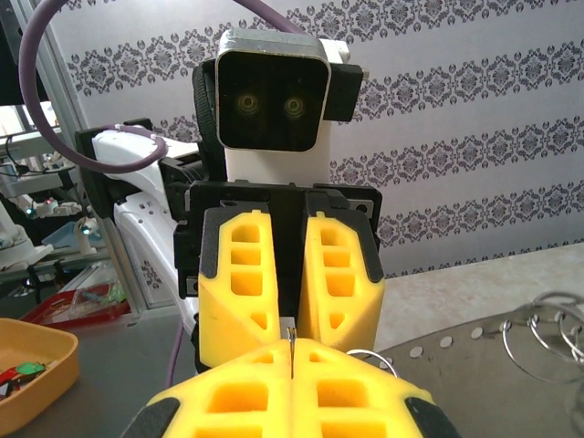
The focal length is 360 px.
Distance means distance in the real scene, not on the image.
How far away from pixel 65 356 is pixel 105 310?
0.214 metres

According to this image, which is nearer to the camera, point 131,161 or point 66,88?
point 131,161

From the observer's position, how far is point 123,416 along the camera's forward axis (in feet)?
1.616

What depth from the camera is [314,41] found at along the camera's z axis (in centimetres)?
13.8

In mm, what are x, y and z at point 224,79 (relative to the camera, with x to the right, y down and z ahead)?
(-26, -54, 136)

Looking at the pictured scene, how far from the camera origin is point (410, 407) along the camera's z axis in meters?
0.060

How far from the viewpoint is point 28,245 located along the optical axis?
1.112 meters

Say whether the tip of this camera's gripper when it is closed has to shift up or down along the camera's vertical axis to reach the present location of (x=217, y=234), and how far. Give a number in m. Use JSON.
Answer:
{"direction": "up", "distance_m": 0.031}

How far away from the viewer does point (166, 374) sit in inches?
22.01

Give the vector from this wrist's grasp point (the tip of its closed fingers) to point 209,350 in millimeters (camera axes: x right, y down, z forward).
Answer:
(-27, 6, 22)

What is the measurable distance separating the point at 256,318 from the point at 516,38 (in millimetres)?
757

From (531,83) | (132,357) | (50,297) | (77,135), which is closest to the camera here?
(77,135)

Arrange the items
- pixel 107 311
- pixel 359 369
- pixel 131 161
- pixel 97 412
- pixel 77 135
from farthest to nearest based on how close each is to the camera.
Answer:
1. pixel 107 311
2. pixel 97 412
3. pixel 77 135
4. pixel 131 161
5. pixel 359 369

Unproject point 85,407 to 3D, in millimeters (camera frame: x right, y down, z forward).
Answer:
(-303, 271, 521)

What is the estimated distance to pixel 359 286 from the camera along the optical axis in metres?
0.122

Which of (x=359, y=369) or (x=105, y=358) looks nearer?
(x=359, y=369)

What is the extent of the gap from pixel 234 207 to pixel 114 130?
14.62 inches

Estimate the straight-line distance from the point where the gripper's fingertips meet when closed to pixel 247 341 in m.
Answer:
0.016

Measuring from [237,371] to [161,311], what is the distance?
73.4 centimetres

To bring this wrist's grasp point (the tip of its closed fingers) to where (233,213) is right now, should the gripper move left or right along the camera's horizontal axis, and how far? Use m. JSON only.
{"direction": "left", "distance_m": 0.025}

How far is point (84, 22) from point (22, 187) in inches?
15.17

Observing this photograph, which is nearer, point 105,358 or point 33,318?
point 105,358

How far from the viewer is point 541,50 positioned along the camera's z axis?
2.106 feet

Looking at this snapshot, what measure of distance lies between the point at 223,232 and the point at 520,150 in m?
0.758

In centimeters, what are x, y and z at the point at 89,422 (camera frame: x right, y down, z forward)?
(-28.1, 27.7, 49.3)

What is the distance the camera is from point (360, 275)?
12.6 centimetres

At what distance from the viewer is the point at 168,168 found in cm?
31.1
